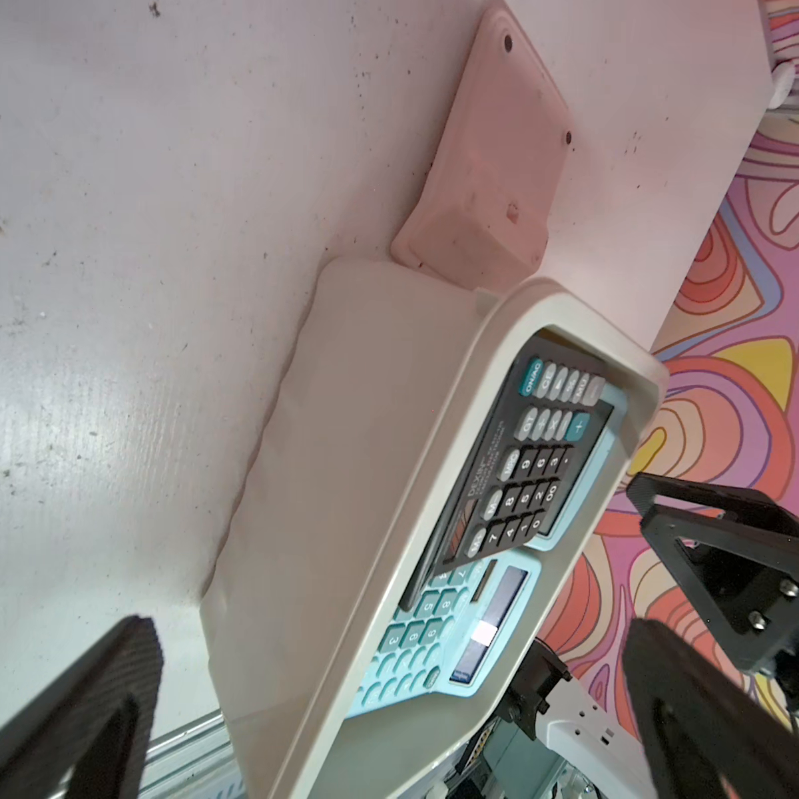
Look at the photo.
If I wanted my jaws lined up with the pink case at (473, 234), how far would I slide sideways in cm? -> right 3.6
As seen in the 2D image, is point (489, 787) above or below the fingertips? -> below
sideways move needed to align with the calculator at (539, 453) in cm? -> right 6.7
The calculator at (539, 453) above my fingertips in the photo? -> yes
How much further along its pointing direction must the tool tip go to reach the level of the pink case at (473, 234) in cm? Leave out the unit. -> 23.2
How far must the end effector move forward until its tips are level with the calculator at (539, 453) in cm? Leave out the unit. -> 14.0
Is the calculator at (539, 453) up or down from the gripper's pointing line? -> down
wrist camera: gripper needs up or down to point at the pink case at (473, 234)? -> up
